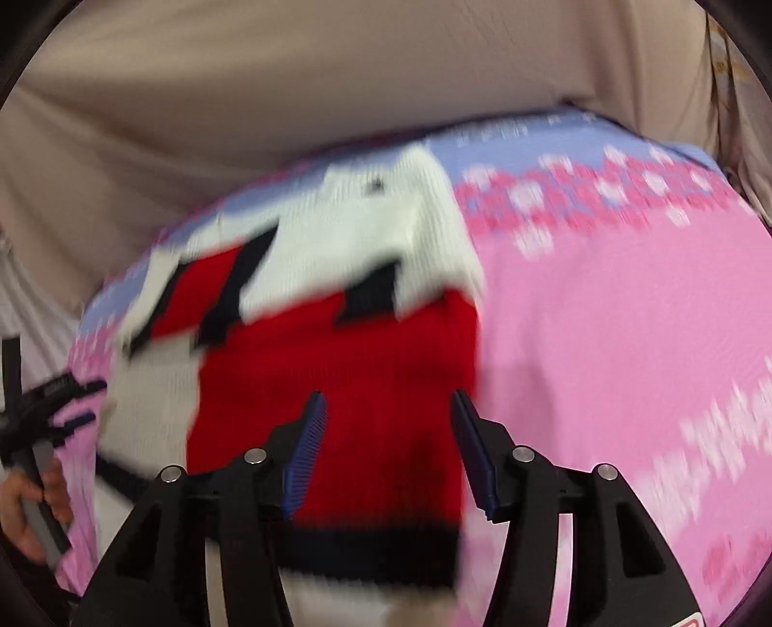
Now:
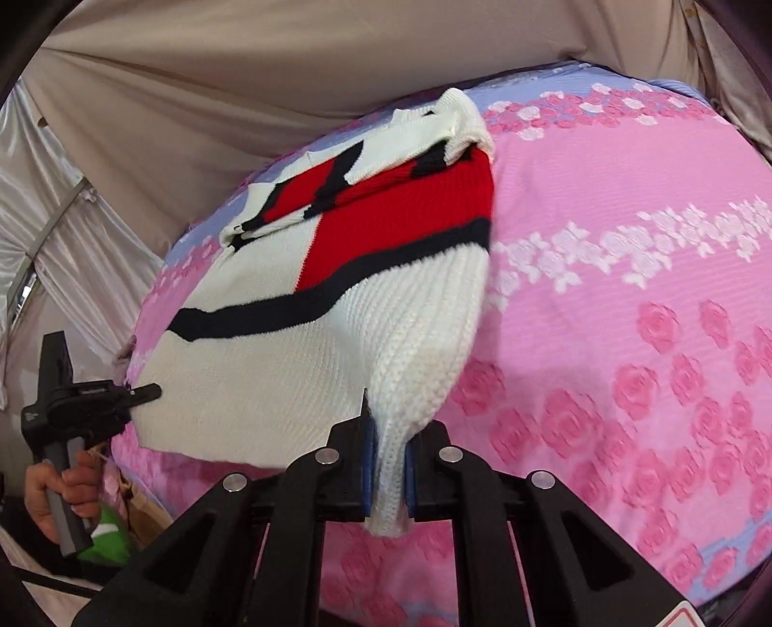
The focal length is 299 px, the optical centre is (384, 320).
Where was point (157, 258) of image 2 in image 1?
[71, 322]
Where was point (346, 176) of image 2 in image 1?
[242, 296]
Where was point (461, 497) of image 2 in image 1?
on the gripper
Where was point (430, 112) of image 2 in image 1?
[377, 185]
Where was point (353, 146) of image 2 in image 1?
[267, 229]
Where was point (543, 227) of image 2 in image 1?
hidden
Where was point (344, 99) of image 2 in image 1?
[265, 144]
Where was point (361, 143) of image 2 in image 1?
[275, 225]
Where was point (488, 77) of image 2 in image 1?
[458, 121]
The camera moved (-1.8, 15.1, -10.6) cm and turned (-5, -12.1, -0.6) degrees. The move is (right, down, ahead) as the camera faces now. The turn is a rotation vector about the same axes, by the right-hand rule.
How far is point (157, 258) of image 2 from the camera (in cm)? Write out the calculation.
In image 1: (71, 322)
Lens distortion: too large to triangulate
Estimated depth ~ 75.1 cm
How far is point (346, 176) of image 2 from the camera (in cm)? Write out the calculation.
In image 1: (242, 296)
Lens distortion: too large to triangulate
Estimated depth ~ 36.6 cm
